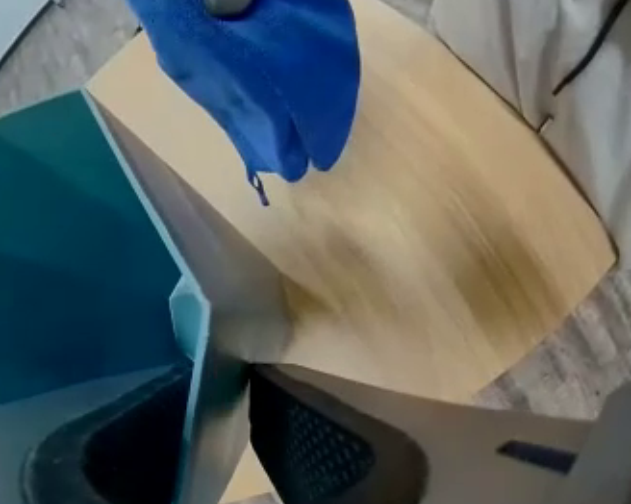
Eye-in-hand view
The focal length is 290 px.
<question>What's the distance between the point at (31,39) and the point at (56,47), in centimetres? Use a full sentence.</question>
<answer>As the crow flies, the point at (31,39) to the point at (56,47) is 84 centimeters.</answer>
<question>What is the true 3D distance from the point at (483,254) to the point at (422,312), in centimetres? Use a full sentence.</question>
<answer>The straight-line distance between the point at (483,254) and the point at (422,312) is 10 centimeters.</answer>
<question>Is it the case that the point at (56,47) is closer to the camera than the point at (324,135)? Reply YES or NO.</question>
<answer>NO</answer>
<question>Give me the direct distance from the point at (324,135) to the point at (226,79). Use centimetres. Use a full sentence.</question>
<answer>The point at (324,135) and the point at (226,79) sit about 7 centimeters from each other.</answer>
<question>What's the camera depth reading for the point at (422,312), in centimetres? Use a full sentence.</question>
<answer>The point at (422,312) sits 34 centimeters from the camera.</answer>
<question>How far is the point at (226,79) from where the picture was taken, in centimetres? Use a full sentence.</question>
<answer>Measured from the camera, the point at (226,79) is 14 centimeters away.</answer>
